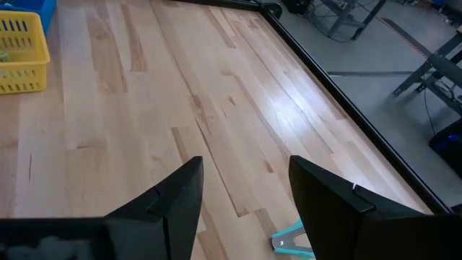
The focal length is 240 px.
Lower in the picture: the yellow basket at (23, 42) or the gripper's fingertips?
The gripper's fingertips
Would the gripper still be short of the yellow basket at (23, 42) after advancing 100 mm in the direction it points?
Yes
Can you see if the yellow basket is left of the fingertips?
Yes
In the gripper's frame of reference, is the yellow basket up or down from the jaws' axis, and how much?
54 mm up
